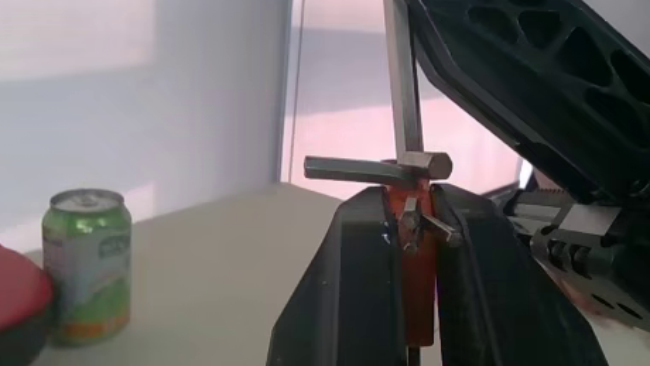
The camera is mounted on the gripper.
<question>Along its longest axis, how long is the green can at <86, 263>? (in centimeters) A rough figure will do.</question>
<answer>Around 13 cm, longest side.</answer>
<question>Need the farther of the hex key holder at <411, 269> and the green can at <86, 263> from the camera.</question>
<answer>That would be the green can.</answer>
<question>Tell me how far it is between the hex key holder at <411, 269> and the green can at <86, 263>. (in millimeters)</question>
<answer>I'd say 418 mm.</answer>
